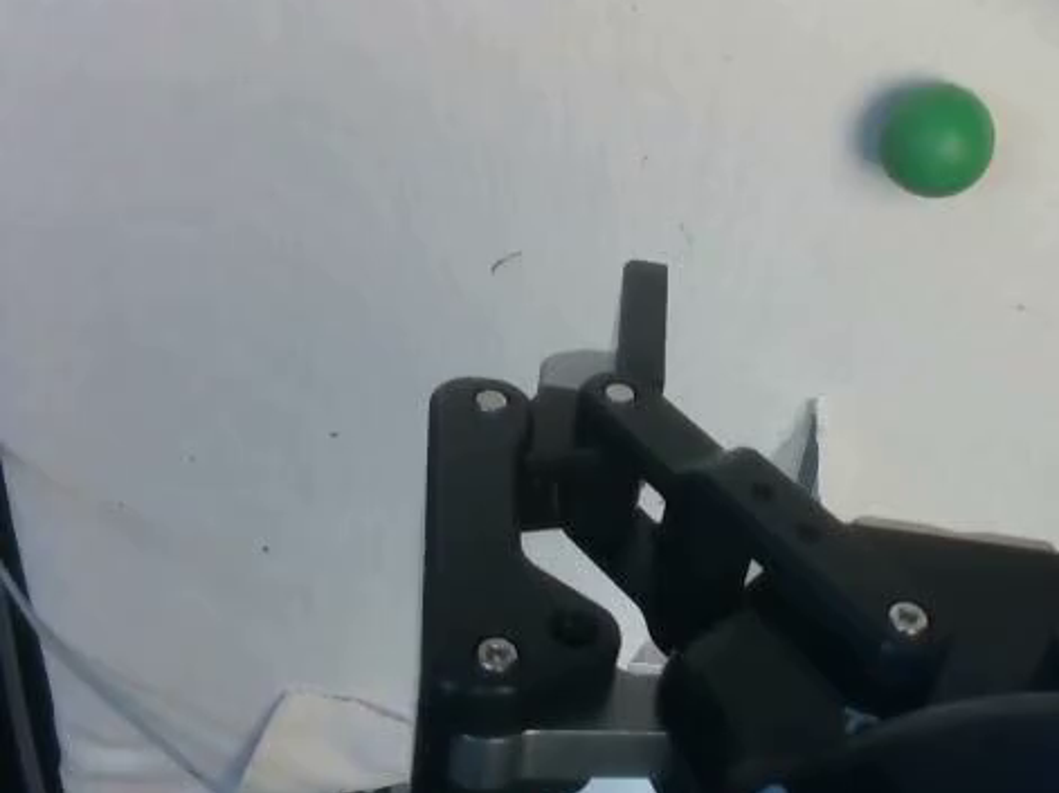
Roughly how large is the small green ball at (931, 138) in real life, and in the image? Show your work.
Real span ≈ 4.0 cm
Edges: (887, 124), (989, 158)
Span in pixels = √((989 − 887)² + (158 − 124)²) = 108 px
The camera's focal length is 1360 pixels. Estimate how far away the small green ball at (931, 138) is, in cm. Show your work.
Depth = focal length × real span / span in pixels = 1360 × 4.0 / 108 = 50.4 cm
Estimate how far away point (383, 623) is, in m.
0.726
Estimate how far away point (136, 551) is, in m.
0.691
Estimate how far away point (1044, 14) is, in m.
0.516
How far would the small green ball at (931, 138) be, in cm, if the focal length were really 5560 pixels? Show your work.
Depth = focal length × real span / span in pixels = 5560 × 4.0 / 108 = 205.9 cm
